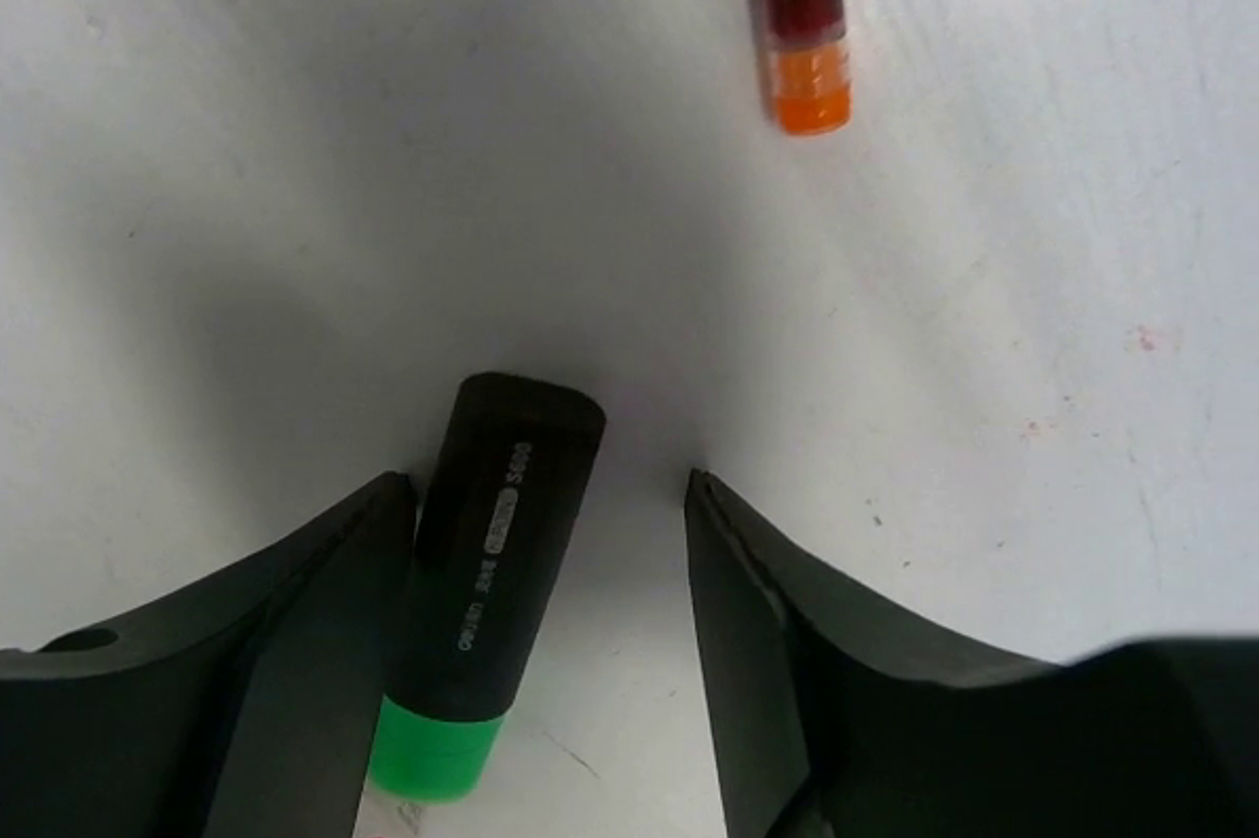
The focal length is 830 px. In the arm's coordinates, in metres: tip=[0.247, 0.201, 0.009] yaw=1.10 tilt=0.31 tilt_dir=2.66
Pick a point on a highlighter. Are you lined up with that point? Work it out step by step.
Highlighter: pixel (524, 437)
Going straight down, the gripper lands at: (548, 488)
Error right in the picture ≈ -0.002 m
Error up in the picture ≈ 0.020 m
Picture right, in the arm's axes = (cos(yaw), sin(yaw)) = (cos(1.10), sin(1.10)) = (0.454, 0.891)
Picture up, in the arm's axes = (-sin(yaw), cos(yaw)) = (-0.891, 0.454)
Move = error right × picture right + error up × picture up = -0.002 × (0.454, 0.891) + 0.020 × (-0.891, 0.454) = (-0.019, 0.007) m
Target = tip + move = (0.247, 0.201) + (-0.019, 0.007) = (0.228, 0.208) m
Distance to move = √((-0.019)² + 0.007²) = 0.02025 m
Lined up (within 0.02 m)? 0.02025 ≥ 0.02, so no
